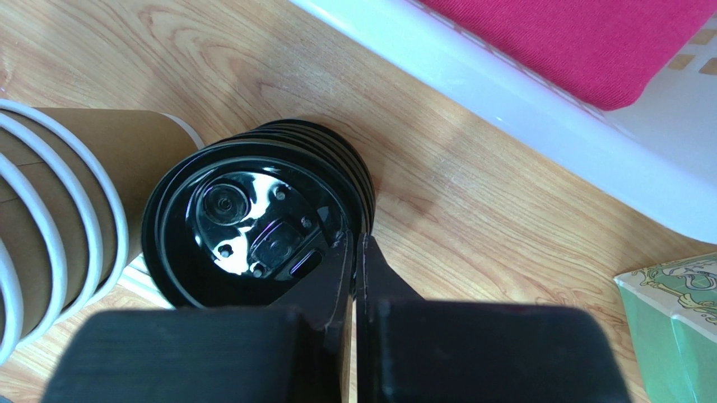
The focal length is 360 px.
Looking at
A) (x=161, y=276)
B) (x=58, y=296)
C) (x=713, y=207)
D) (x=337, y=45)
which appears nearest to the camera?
(x=713, y=207)

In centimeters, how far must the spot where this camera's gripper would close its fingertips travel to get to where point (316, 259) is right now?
2.0

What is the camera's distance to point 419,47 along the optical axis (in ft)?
0.294

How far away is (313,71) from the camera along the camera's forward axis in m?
0.197

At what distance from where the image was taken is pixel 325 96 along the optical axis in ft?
0.657

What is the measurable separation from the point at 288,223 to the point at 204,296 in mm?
49

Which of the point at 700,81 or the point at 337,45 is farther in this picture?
the point at 337,45

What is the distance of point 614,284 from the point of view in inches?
8.34

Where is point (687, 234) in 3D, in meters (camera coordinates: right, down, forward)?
(0.089, 0.009, 0.096)

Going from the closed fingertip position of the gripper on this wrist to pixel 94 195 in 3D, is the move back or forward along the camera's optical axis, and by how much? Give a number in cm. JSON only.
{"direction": "back", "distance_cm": 2.2}

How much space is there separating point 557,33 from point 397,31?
1.98 inches

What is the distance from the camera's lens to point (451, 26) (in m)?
0.094

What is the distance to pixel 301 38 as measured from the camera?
192 millimetres

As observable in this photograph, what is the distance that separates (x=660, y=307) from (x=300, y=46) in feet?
0.714

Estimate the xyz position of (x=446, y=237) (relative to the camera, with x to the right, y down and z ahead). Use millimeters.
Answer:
(56, 22, 217)

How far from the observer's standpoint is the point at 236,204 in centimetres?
15.1

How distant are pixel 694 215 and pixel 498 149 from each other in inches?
4.27

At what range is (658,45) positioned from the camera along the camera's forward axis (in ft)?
0.331

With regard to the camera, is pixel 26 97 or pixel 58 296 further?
pixel 26 97

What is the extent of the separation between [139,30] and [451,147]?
0.188 metres

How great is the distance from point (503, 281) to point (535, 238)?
0.109ft

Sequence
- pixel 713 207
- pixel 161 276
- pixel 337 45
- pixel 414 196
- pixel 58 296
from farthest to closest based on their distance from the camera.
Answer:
pixel 414 196 > pixel 337 45 > pixel 161 276 > pixel 58 296 > pixel 713 207

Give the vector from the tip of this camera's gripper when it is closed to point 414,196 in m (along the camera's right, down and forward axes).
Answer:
(0.036, -0.019, 0.062)

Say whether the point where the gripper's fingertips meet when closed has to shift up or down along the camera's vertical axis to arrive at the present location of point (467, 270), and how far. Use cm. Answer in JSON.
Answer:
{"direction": "down", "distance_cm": 2.6}

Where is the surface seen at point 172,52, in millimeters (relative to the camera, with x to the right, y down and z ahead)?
(-103, -84, 204)

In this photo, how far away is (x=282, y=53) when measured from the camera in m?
0.196

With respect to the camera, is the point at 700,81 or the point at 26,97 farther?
the point at 26,97
